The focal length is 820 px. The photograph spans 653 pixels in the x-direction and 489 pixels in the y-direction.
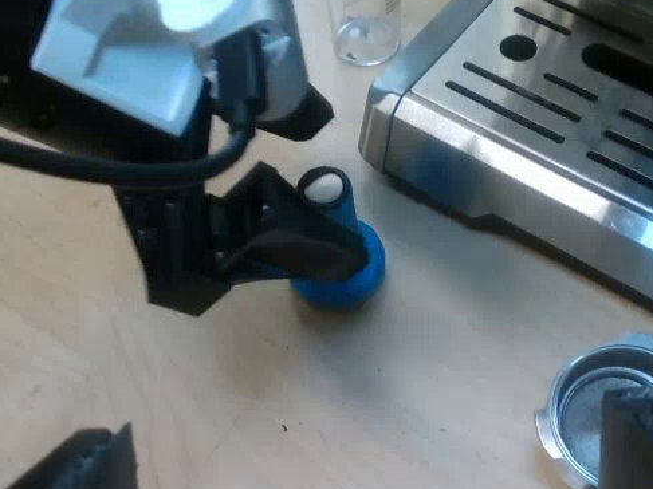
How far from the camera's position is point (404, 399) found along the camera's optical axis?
1.254 feet

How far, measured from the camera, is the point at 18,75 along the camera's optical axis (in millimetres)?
241

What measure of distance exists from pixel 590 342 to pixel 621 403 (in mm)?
303

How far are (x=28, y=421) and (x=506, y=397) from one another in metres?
0.226

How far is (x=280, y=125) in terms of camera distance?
1.219 feet

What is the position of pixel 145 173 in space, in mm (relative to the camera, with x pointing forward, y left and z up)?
(215, 47, 18)

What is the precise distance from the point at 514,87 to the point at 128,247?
217mm

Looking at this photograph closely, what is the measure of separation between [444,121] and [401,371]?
0.124 metres

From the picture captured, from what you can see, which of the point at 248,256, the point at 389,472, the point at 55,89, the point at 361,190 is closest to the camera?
the point at 55,89

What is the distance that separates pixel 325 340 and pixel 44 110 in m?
0.193

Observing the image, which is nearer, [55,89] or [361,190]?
[55,89]

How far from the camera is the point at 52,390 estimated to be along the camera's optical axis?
40.1 cm

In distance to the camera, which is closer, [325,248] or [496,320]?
[325,248]

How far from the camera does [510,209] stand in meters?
0.394

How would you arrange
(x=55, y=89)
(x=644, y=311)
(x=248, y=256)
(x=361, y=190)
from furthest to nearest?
(x=361, y=190) > (x=644, y=311) > (x=248, y=256) > (x=55, y=89)

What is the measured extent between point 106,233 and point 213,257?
19.2 cm

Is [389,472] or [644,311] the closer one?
[389,472]

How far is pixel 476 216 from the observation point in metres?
0.410

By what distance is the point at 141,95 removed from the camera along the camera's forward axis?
258 millimetres

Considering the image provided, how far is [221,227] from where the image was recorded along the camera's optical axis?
0.919 feet

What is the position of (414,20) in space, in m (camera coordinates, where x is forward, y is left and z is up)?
(0.519, -0.055, 0.140)

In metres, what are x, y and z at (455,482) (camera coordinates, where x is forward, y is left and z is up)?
(0.359, -0.057, -0.106)

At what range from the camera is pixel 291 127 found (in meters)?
0.376
